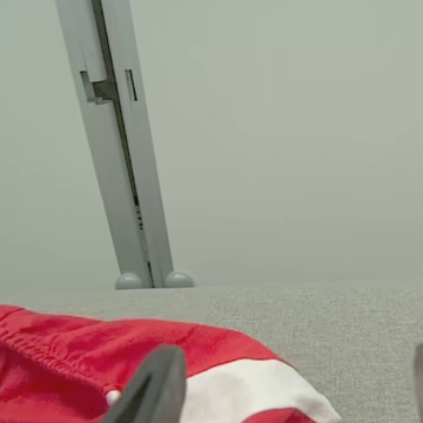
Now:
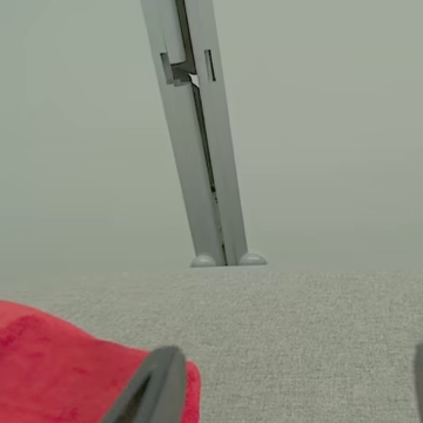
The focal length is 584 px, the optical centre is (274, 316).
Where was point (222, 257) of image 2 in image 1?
[148, 275]
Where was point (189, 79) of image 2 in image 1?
[111, 97]
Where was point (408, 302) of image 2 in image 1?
[311, 328]
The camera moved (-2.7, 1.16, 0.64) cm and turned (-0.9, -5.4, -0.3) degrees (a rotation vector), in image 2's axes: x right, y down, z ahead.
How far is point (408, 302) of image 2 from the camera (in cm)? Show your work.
Match in image 1: (311, 328)
Lens distortion: small
Corrected for the turn = (311, 328) rotated by (0.9, 5.4, 0.3) degrees = (367, 319)
Disparity in x = 367 − 408 = -41 px
Pixels from centre = 367 − 274 = 93 px
Depth = (focal length × move right − pixels from centre × move ahead) / disparity = (584 × (-2.7) − 93 × 0.64) / (-41) = (-1576.8 − 59.52) / (-41) = -1636.32 / (-41) = 39.9 cm
